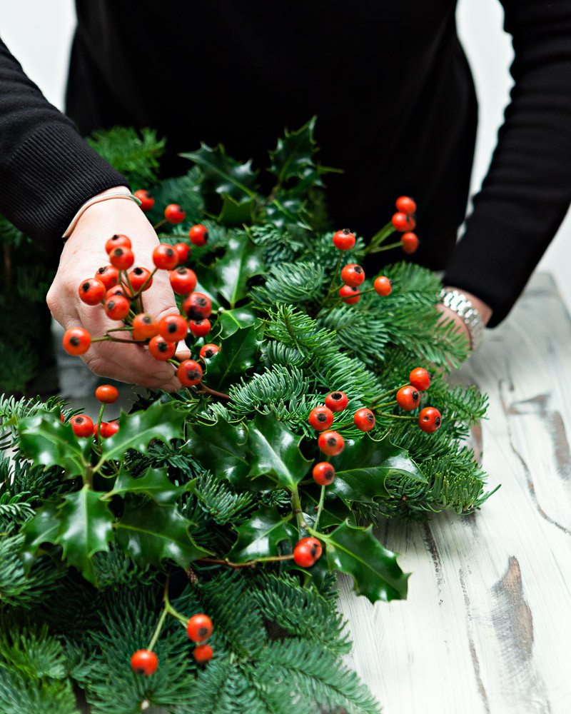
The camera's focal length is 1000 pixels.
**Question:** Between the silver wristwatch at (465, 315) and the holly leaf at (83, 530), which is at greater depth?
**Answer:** silver wristwatch

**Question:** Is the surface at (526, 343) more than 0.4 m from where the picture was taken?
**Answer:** yes

